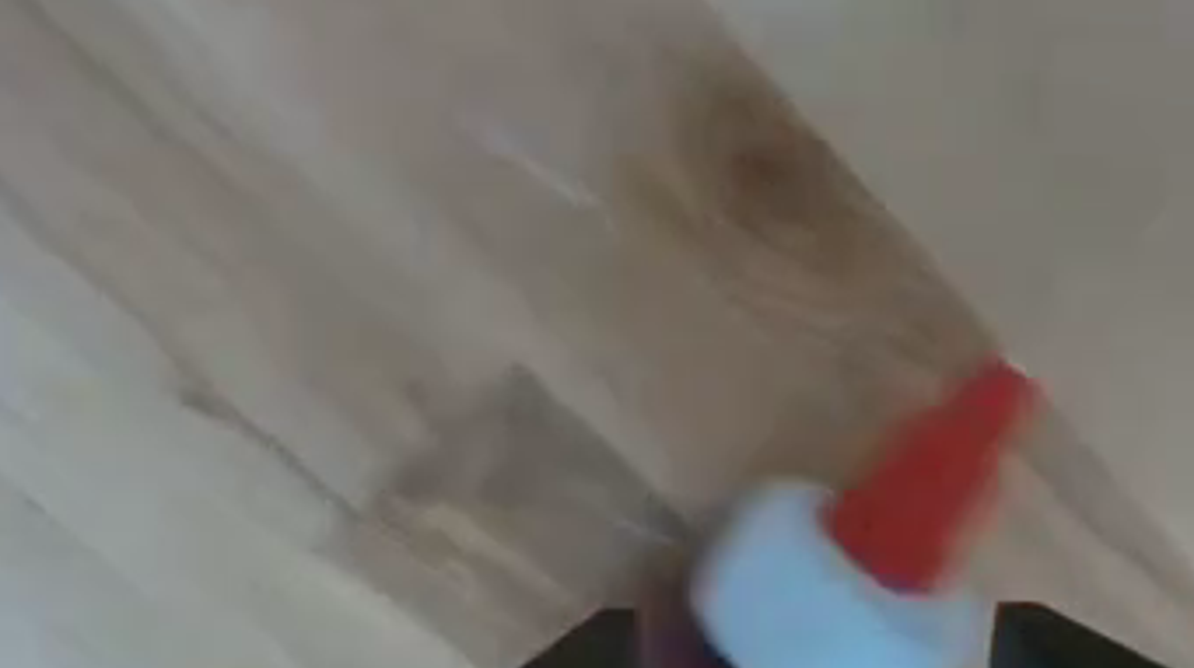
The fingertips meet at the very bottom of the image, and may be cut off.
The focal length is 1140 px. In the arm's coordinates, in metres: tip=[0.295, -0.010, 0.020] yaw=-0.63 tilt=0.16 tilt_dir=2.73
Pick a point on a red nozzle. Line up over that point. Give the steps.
Red nozzle: pixel (901, 515)
Where the gripper would land: (839, 591)
Error right in the image ≈ 0.006 m
Error up in the image ≈ 0.006 m
Image right, in the arm's axes = (cos(yaw), sin(yaw)) = (cos(-0.63), sin(-0.63)) = (0.808, -0.589)
Image up, in the arm's axes = (-sin(yaw), cos(yaw)) = (0.589, 0.808)
Move = error right · image right + error up · image up = 0.006 · (0.808, -0.589) + 0.006 · (0.589, 0.808) = (0.008, 0.001) m
Target = tip + move = (0.295, -0.010) + (0.008, 0.001) = (0.303, -0.009) m
Distance to move = √(0.008² + 0.001²) = 0.008 m
Lined up before the move (within 0.02 m)? 0.008 < 0.02, so yes
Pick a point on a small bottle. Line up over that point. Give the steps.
Small bottle: pixel (814, 638)
Where the gripper would land: (839, 591)
Error right in the image ≈ -0.002 m
Error up in the image ≈ -0.005 m
Image right, in the arm's axes = (cos(yaw), sin(yaw)) = (cos(-0.63), sin(-0.63)) = (0.808, -0.589)
Image up, in the arm's axes = (-sin(yaw), cos(yaw)) = (0.589, 0.808)
Move = error right · image right + error up · image up = -0.002 · (0.808, -0.589) + (-0.005) · (0.589, 0.808) = (-0.005, -0.003) m
Target = tip + move = (0.295, -0.010) + (-0.005, -0.003) = (0.290, -0.013) m
Distance to move = √((-0.005)² + (-0.003)²) = 0.006 m
Lined up before the move (within 0.02 m)? 0.006 < 0.02, so yes
